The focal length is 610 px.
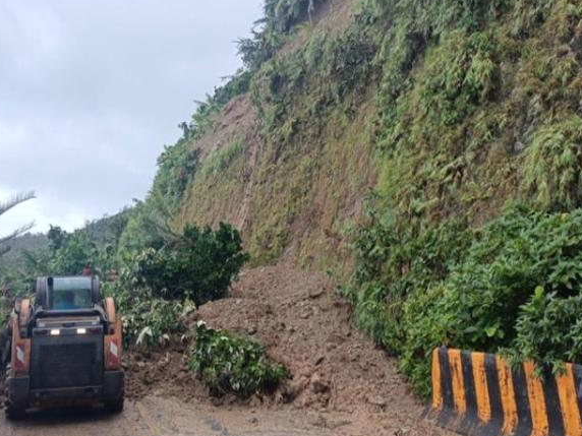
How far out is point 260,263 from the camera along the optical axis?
19451mm

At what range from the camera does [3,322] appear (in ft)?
37.1

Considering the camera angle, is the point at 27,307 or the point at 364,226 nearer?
the point at 27,307

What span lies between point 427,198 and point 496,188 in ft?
4.60

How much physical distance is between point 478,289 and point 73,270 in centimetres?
1541

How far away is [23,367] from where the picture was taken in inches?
339

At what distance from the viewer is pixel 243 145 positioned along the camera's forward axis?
25766 mm

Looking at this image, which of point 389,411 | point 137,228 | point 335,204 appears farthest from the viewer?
point 137,228

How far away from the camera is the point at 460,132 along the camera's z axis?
37.9 feet

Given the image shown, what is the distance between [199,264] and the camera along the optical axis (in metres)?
14.4

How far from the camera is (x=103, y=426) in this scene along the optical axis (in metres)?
8.72

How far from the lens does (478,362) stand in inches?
283

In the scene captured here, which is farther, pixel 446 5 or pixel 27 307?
pixel 446 5

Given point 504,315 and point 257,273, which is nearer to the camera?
point 504,315

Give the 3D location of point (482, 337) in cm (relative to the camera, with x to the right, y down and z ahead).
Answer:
(225, 142, 753)

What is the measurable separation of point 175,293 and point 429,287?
22.0 feet

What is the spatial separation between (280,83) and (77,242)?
9.59 metres

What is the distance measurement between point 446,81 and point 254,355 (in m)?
6.39

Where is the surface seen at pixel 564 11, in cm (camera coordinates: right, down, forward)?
(442, -337, 1047)

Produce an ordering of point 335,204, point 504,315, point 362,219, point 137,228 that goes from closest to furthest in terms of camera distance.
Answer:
point 504,315, point 362,219, point 335,204, point 137,228

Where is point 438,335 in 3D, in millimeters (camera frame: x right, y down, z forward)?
(1896, 1538, 8233)

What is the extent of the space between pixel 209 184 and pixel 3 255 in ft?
61.3

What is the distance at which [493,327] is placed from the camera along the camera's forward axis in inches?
285
